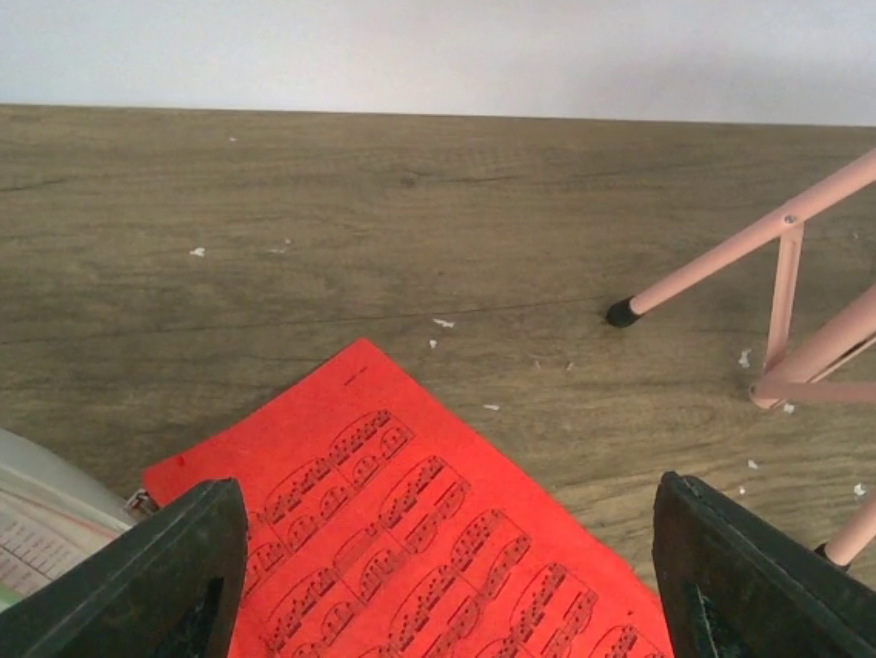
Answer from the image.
**Depth of the stand at (790, 376) from the viewer?**
15.7 inches.

**What is the depth gap between the gripper fingertips and the red page at (401, 541), along the approach direction only?**
6.9 inches.

**Figure out whether the stand at (790, 376) lies left or right of the hand.**
Right.

**In the wrist camera's image, what's the vertical gap between the red page at (401, 541) and the gripper's pointing direction?**
Down: 7.8 inches.

**Tell me the sideways distance I'd have to cover to line up with the red page at (401, 541).**
Left: 1.0 inches.

